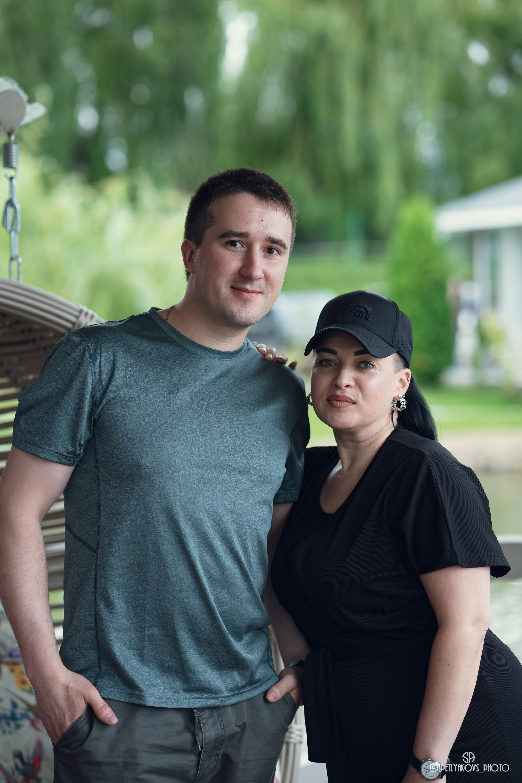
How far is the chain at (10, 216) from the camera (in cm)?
320.0
